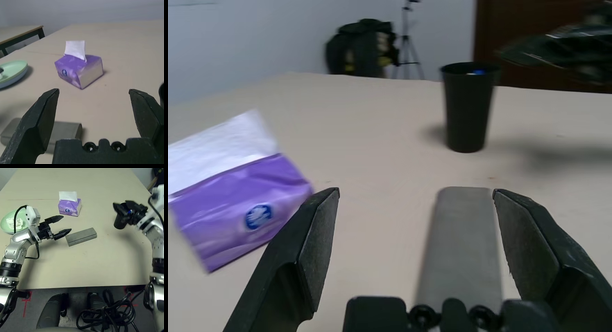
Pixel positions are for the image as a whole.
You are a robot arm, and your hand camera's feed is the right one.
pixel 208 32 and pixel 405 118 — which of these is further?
pixel 208 32

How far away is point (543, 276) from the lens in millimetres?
80

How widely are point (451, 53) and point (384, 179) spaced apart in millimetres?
2148

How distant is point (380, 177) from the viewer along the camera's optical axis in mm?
365

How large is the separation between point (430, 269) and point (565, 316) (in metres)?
0.134

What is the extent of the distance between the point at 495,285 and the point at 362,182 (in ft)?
0.701

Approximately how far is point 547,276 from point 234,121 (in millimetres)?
291

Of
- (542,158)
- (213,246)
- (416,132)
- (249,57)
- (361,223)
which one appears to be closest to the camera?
(213,246)

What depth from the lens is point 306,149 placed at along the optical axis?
461 mm

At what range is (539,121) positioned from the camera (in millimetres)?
470

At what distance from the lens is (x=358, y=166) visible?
0.393 metres

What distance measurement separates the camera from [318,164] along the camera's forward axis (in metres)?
0.412

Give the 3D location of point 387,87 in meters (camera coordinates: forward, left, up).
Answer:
(0.748, 0.015, 0.220)

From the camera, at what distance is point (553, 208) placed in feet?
0.926

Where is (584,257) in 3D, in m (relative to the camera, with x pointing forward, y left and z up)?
(0.075, -0.053, -0.025)

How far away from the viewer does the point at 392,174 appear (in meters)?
0.369

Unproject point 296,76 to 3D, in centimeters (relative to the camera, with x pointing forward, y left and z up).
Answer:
(102.6, 36.6, 34.9)

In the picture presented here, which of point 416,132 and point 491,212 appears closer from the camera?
point 491,212

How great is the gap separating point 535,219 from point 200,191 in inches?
10.93

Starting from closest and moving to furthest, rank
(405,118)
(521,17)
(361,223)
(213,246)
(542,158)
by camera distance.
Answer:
1. (213,246)
2. (361,223)
3. (542,158)
4. (405,118)
5. (521,17)

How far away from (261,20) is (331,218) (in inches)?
60.64

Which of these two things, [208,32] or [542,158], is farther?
[208,32]

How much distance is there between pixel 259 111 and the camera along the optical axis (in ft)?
2.199
